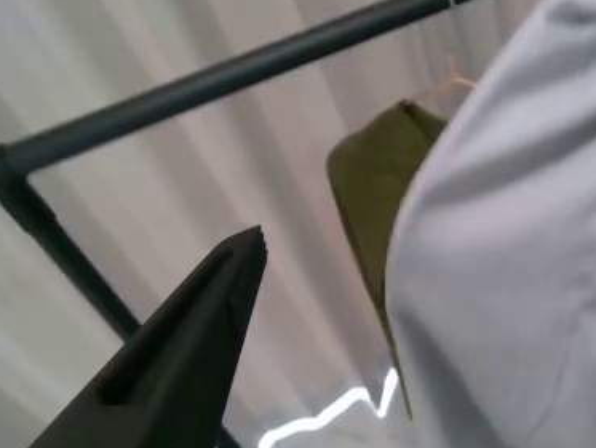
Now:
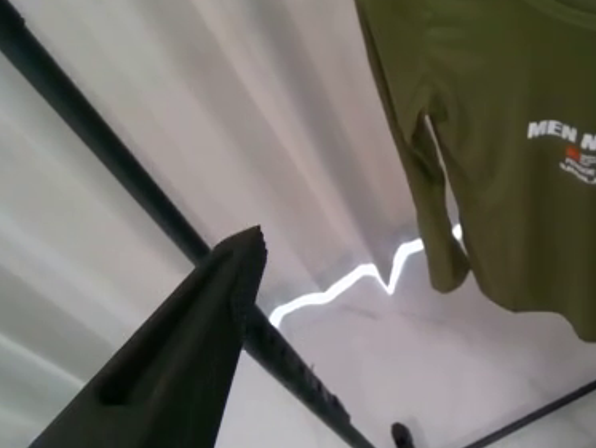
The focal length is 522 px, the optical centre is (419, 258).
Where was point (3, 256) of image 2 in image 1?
[7, 384]
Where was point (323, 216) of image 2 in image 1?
[315, 341]
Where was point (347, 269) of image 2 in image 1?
[338, 394]
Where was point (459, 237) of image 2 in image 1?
hidden
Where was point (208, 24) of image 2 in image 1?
[215, 176]
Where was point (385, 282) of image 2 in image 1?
[376, 405]
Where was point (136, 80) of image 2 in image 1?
[148, 223]
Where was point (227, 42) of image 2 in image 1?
[231, 190]
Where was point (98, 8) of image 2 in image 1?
[121, 166]
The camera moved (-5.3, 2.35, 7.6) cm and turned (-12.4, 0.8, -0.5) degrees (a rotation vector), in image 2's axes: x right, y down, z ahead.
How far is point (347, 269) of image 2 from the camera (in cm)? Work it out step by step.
Same point in image 1: (338, 394)
Lens distortion: small
Without the rotation = (338, 394) rotated by (12.4, -0.8, 0.5) degrees = (333, 278)
Shift in x = 333 - 347 = -14 px
Pixels from centre = 333 - 419 = -86 px
Depth = (focal length * move right - pixels from centre * move ahead) / shift = (522 * (-5.3) - (-86) * 7.6) / (-14) = (-2766.6 - (-653.6)) / (-14) = -2113 / (-14) = 150.9 cm
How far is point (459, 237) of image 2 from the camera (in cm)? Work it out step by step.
Same point in image 1: hidden, so can't triangulate
Depth by eye: about 76.9 cm
